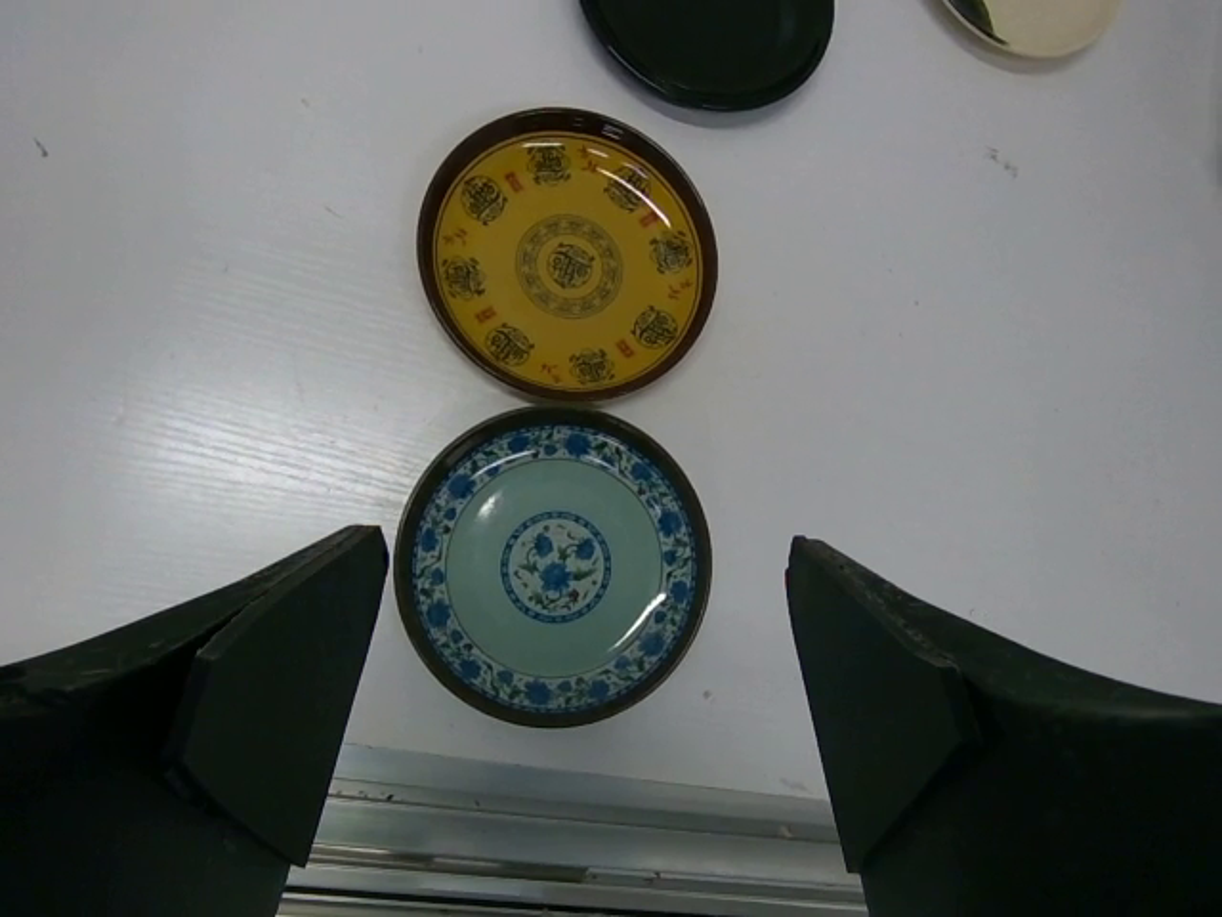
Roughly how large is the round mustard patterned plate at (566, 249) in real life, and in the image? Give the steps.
Physical size ≈ 14.9 cm
Edge pixels: (459, 146), (675, 362)
Size in the image = √((675 − 459)² + (362 − 146)²) = 305 px
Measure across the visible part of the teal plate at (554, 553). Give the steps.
Physical size ≈ 14.9 cm
Edge pixels: (552, 409), (552, 726)
Size in the image = 726 − 409 = 317 px
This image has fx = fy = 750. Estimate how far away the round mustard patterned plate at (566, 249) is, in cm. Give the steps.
Distance from the camera = focal length × physical size ÷ size in the image = 750 × 14.9 ÷ 305 = 36.6 cm
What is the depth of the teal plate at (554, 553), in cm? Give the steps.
Distance from the camera = focal length × physical size ÷ size in the image = 750 × 14.9 ÷ 317 = 35.3 cm
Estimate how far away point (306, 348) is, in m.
0.352
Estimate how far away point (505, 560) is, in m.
0.359
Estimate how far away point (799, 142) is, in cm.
42.4
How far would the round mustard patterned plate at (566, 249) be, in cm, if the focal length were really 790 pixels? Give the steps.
Distance from the camera = focal length × physical size ÷ size in the image = 790 × 14.9 ÷ 305 = 38.6 cm
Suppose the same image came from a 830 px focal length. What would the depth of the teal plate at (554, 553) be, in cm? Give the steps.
Distance from the camera = focal length × physical size ÷ size in the image = 830 × 14.9 ÷ 317 = 39.0 cm
